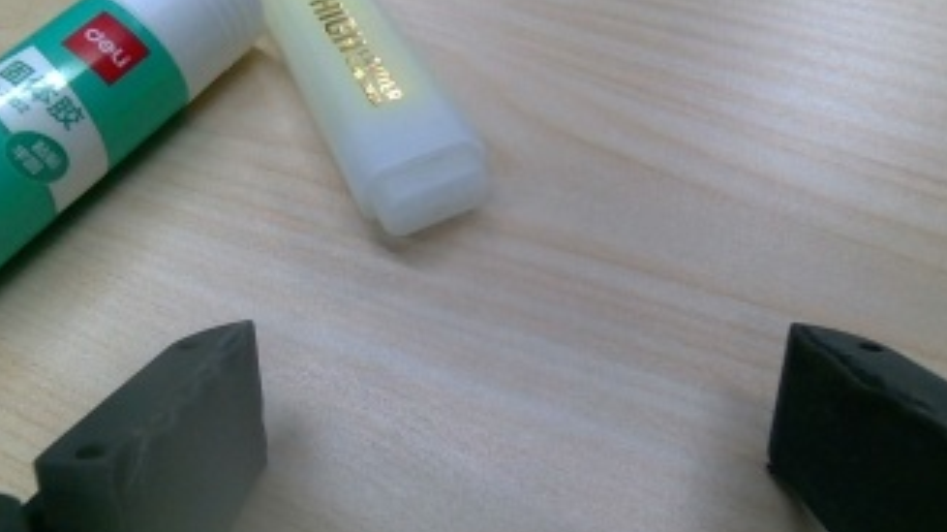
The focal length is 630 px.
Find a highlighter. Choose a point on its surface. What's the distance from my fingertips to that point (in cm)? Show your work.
Where the fingertips would meet: at (513, 355), depth ≈ 11.2 cm
Highlighter: at (408, 146), depth ≈ 11.3 cm
Ahead = object depth − fingertip depth = 11.3 − 11.2 = 0.1 cm
Right of the fingertips ≈ -1.9 cm
Down from the fingertips ≈ -3.7 cm
Straight-line distance = √(ahead² + right² + down²) = √(0.1² + (-1.9)² + (-3.7)²) = 4.2 cm
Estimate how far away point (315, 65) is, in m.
0.126
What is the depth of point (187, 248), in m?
0.121
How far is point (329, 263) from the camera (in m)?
0.120
